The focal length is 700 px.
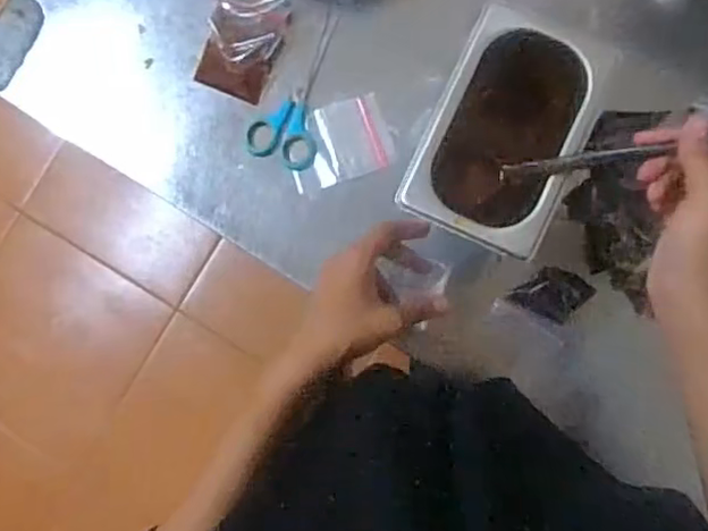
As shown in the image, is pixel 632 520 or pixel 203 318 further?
pixel 203 318

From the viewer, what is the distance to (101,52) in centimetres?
68.9

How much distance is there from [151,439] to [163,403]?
8.6 centimetres

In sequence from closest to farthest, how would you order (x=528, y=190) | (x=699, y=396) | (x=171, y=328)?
1. (x=699, y=396)
2. (x=528, y=190)
3. (x=171, y=328)

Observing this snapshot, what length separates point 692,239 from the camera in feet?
1.509

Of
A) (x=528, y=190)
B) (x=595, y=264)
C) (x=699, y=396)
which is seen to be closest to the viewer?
(x=699, y=396)

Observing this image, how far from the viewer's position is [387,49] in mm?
707

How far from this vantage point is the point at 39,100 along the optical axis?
69.8cm

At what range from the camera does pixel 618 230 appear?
2.078ft

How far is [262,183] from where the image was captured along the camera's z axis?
0.672 metres

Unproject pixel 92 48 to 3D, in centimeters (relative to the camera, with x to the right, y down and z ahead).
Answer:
(-25.6, -21.3, 69.0)

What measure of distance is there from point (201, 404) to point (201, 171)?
3.275 feet

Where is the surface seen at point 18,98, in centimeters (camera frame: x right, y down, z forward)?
(-33.2, -16.6, 69.8)

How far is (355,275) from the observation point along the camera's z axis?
0.532 meters

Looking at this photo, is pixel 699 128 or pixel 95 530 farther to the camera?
pixel 95 530

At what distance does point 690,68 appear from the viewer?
2.350 ft

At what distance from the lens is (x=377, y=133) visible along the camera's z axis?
0.673 metres

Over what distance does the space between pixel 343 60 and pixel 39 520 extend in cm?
140.6

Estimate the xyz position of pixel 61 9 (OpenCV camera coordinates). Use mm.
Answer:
(-288, -252, 695)

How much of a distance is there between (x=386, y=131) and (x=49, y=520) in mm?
1389

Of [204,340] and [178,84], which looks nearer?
[178,84]

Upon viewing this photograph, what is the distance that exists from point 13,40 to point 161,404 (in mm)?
1027

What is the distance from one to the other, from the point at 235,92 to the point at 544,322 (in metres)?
0.362
